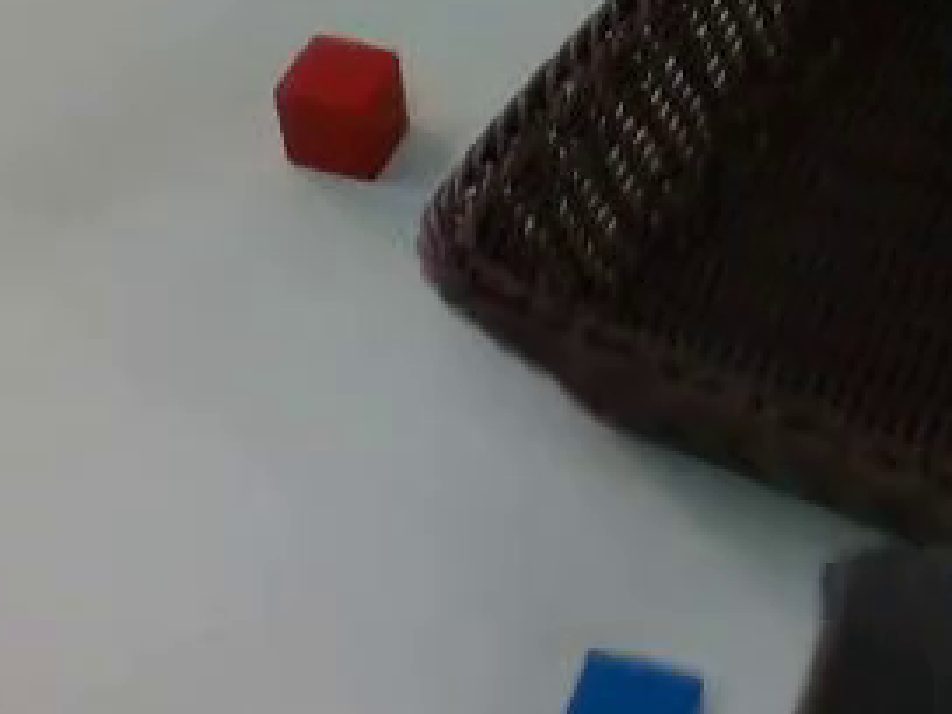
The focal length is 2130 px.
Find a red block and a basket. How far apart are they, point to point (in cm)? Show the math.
Red block: at (344, 110), depth ≈ 61.7 cm
Basket: at (803, 260), depth ≈ 59.5 cm
Offset in the image plane ≈ 13.9 cm
Depth offset = 61.7 − 59.5 = 2.2 cm
Total distance = √(offset in the image plane² + depth offset²) = √(13.9² + 2.2²) = 14.1 cm
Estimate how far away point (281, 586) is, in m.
0.532
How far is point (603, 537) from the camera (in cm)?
54.3
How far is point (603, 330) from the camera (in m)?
0.503
